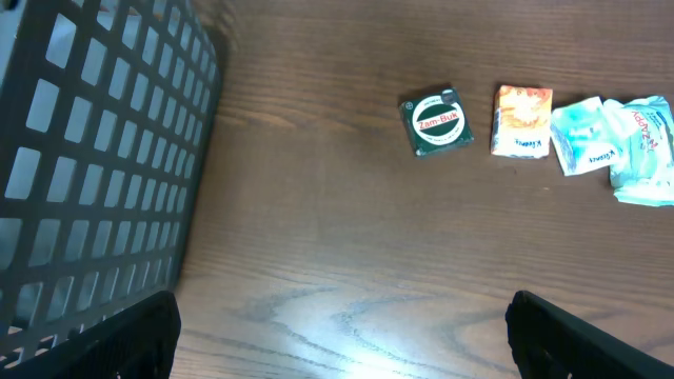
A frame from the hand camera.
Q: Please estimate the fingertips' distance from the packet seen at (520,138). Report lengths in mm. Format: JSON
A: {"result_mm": 341}
